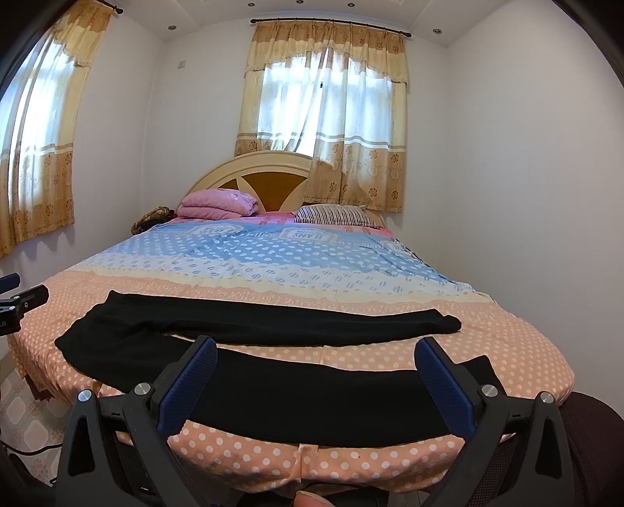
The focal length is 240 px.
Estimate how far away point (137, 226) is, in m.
1.650
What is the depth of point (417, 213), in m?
2.016
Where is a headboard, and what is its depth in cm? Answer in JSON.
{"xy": [273, 176], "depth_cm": 189.7}
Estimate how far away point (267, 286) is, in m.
0.642
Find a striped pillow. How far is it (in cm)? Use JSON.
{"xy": [315, 213], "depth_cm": 167.4}
